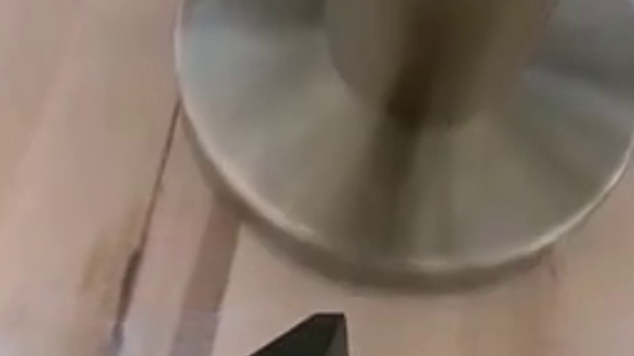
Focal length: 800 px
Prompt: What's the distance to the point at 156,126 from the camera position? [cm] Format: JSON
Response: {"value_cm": 17.1}

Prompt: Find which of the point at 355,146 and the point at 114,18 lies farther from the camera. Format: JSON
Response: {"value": "point at 114,18"}

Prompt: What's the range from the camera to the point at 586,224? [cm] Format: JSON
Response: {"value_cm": 16.5}

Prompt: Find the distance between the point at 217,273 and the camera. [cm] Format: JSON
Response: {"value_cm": 16.0}

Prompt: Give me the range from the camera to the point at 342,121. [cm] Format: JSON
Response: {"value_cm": 15.3}

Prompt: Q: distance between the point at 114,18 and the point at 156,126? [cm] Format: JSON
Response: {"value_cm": 2.7}

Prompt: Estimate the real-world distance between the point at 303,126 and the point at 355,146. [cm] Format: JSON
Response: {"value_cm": 1.0}

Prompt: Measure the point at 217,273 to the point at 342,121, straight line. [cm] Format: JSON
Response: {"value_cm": 3.9}

